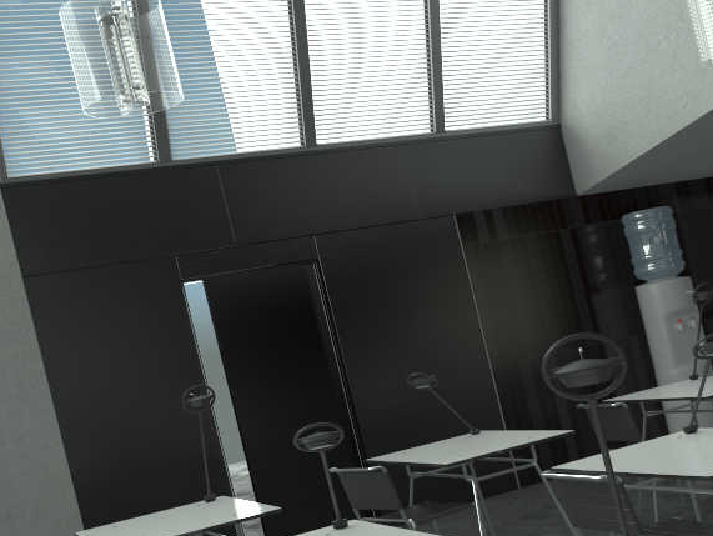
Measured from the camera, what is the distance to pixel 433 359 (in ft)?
24.8

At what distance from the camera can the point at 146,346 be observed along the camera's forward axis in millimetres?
6819

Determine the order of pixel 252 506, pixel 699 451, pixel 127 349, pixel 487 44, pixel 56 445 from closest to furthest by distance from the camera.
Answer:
pixel 699 451 → pixel 252 506 → pixel 56 445 → pixel 127 349 → pixel 487 44

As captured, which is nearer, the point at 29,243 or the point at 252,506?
the point at 252,506

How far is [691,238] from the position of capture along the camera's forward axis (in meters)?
8.60

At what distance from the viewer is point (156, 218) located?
22.8 feet

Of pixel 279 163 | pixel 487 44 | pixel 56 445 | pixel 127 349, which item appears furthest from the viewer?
pixel 487 44

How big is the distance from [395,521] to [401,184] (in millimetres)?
3202

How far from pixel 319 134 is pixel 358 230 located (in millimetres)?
689

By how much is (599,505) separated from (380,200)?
4276mm

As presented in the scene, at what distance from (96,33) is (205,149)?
320 cm

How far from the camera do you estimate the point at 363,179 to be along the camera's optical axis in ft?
24.8

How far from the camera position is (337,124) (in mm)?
7555

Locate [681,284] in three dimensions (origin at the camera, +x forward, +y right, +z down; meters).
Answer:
(7.88, 2.35, 0.11)

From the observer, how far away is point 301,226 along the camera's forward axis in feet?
24.0

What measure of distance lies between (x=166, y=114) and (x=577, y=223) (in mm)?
3103

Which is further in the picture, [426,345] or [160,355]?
[426,345]

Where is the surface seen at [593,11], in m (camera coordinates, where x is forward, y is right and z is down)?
(7.74, 1.65, -1.78)

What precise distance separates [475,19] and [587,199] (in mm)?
1570

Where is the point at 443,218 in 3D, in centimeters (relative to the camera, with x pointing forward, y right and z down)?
(777, 61, -35)

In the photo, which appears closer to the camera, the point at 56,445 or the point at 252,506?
the point at 252,506

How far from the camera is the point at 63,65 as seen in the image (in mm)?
6702

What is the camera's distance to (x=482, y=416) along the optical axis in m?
7.65
